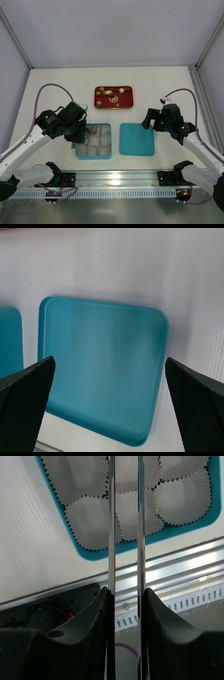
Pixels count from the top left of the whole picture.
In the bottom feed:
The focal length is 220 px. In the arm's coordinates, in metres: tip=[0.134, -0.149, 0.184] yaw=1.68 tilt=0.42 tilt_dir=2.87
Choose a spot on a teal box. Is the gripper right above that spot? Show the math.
Teal box: pixel (82, 550)
Going straight down, the gripper lands at: (109, 528)
Offset right in the image: about -0.035 m
Offset up in the image: about -0.026 m
Image right, in the arm's axes = (cos(yaw), sin(yaw)) = (cos(1.68), sin(1.68)) = (-0.109, 0.994)
Image up, in the arm's axes = (-sin(yaw), cos(yaw)) = (-0.994, -0.109)
Move = offset right * image right + offset up * image up = -0.035 * (-0.109, 0.994) + (-0.026) * (-0.994, -0.109) = (0.030, -0.032) m
Target = tip + move = (0.134, -0.149) + (0.030, -0.032) = (0.164, -0.181) m
Distance to move = sqrt(0.030^2 + (-0.032)^2) = 0.044 m
Lined up (within 0.02 m)? 0.044 >= 0.02, so no
